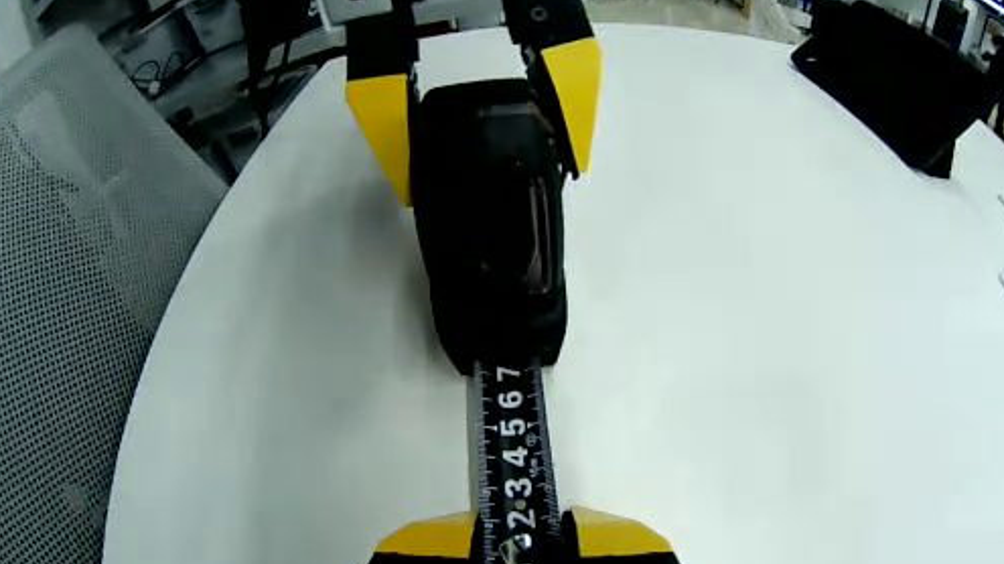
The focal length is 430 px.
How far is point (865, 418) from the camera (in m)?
0.13
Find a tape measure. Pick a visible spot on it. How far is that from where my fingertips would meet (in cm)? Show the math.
Where the fingertips would meet: pixel (525, 508), depth ≈ 12.5 cm
Tape measure: pixel (510, 431), depth ≈ 13.2 cm
Forward = object depth − fingertip depth = 13.2 − 12.5 = 0.7 cm
Right of the fingertips ≈ -0.5 cm
Down from the fingertips ≈ -2.4 cm
Straight-line distance = √(forward² + right² + down²) = √(0.7² + (-0.5)² + (-2.4)²) = 2.5 cm
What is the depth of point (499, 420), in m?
0.13
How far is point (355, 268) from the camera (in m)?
0.20
